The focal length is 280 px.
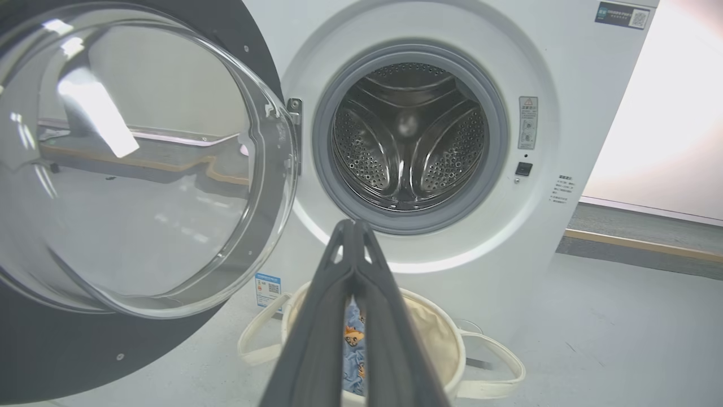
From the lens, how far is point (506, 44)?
404 mm

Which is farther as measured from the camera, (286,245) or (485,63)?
(286,245)

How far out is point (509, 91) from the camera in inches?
16.96

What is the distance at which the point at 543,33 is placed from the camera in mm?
378

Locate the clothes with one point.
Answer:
(355, 351)

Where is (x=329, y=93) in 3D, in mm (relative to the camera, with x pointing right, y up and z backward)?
(-50, 184, -480)

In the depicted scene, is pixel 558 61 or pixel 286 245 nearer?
pixel 558 61

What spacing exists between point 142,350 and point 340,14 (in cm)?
52.0

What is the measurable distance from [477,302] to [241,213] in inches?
19.49

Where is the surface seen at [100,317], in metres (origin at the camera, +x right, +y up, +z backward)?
(-0.251, -0.115, -0.262)

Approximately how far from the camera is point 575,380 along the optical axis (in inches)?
25.79

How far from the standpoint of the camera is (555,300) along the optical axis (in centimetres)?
92.1

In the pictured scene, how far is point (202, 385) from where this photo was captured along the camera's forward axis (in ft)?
1.84

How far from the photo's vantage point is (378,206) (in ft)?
1.99

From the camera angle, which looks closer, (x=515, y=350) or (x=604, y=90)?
(x=604, y=90)

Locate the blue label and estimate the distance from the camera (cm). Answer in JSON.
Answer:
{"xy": [266, 289], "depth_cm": 68.3}

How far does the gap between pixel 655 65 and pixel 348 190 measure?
5.311ft

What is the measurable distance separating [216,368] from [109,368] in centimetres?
37.9

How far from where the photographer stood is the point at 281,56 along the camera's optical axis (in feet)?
1.49
